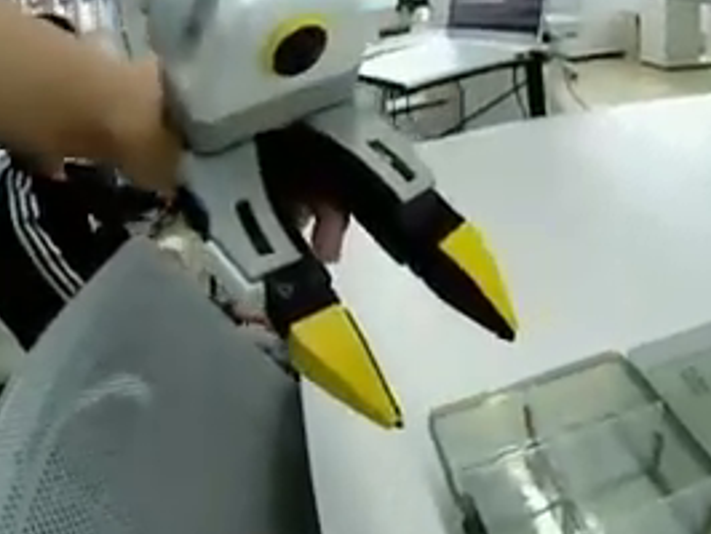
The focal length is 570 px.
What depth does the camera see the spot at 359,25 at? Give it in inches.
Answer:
It's about 8.2 inches away.
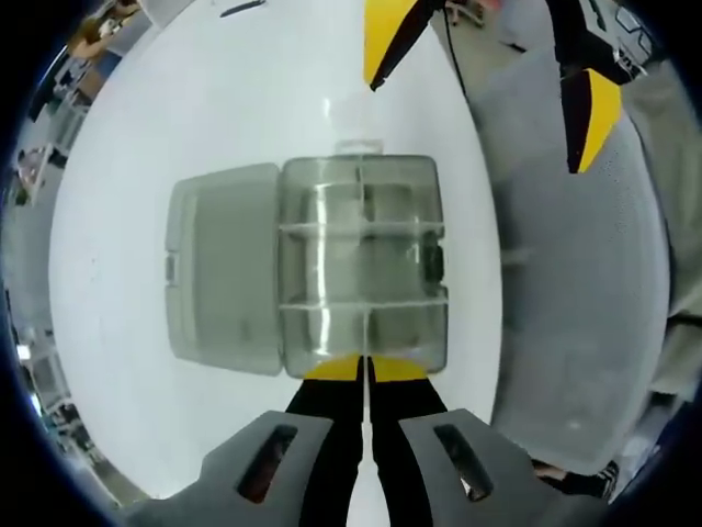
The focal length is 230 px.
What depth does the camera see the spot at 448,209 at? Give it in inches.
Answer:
It's about 8.2 inches away.
